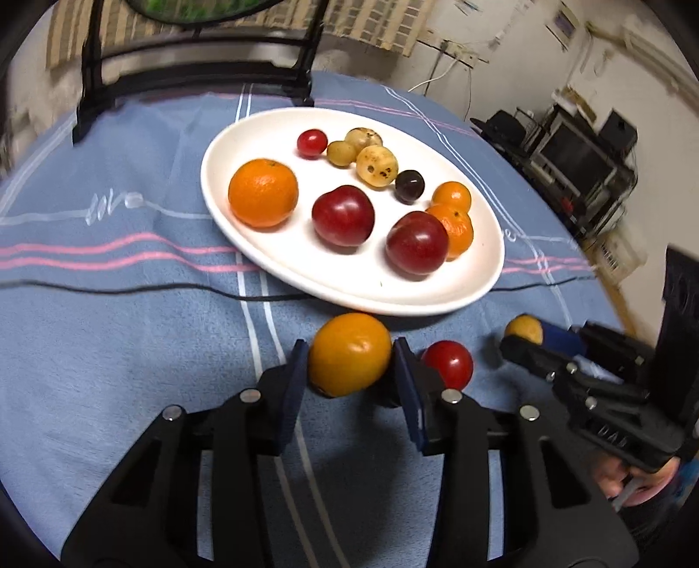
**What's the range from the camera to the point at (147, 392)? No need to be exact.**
~9 cm.

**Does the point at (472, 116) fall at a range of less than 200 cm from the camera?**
Yes.

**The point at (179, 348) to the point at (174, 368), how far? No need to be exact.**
~1 cm.

